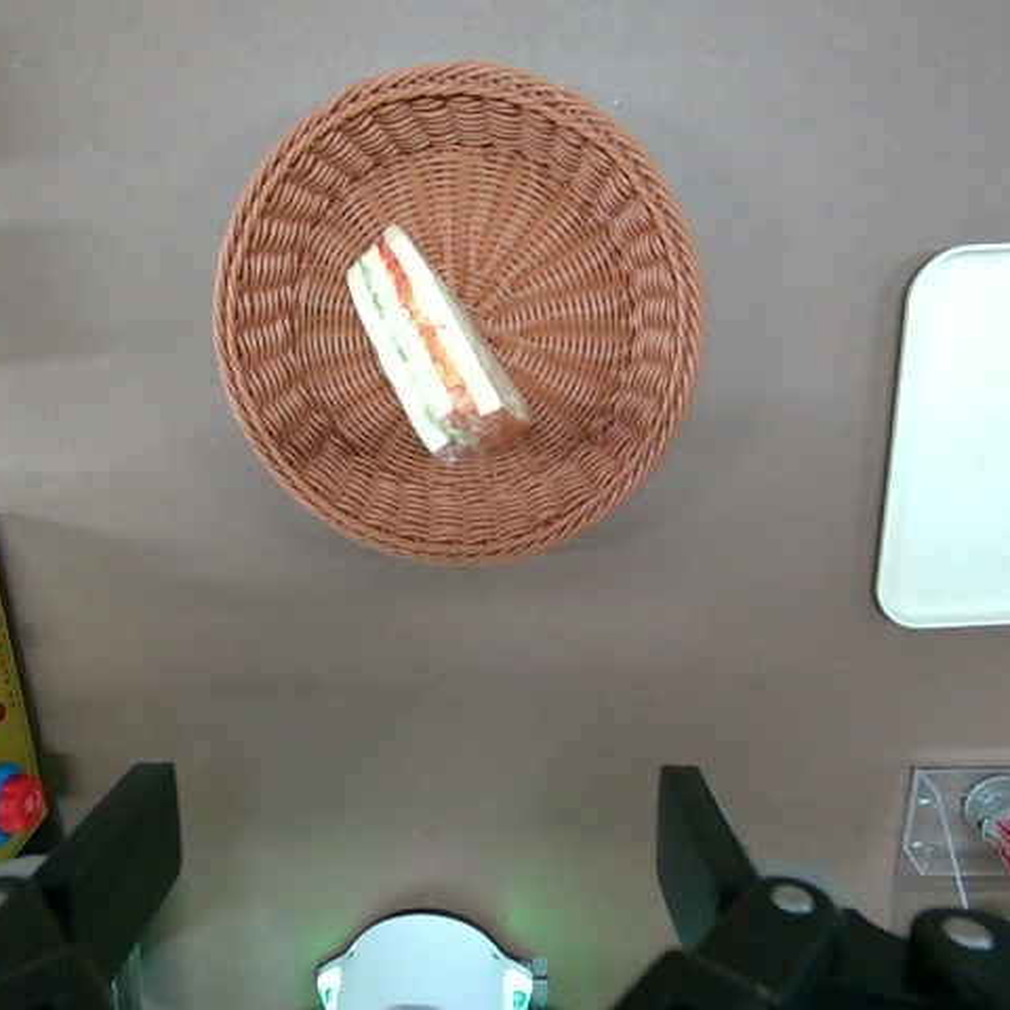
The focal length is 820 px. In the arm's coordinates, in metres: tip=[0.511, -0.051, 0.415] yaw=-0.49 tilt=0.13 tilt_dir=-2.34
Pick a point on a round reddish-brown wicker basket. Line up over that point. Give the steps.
Round reddish-brown wicker basket: pixel (590, 234)
Where the gripper would land: (485, 417)
Gap right in the picture ≈ 0.067 m
Gap up in the picture ≈ 0.117 m
Picture right, in the arm's axes = (cos(yaw), sin(yaw)) = (cos(-0.49), sin(-0.49)) = (0.882, -0.471)
Picture up, in the arm's axes = (-sin(yaw), cos(yaw)) = (0.471, 0.882)
Move = gap right · picture right + gap up · picture up = 0.067 · (0.882, -0.471) + 0.117 · (0.471, 0.882) = (0.114, 0.072) m
Goal = tip + move = (0.511, -0.051) + (0.114, 0.072) = (0.625, 0.021) m
Length of the move = √(0.114² + 0.072²) = 0.135 m
Lined up before moving (within 0.02 m)? 0.135 ≥ 0.02, so no
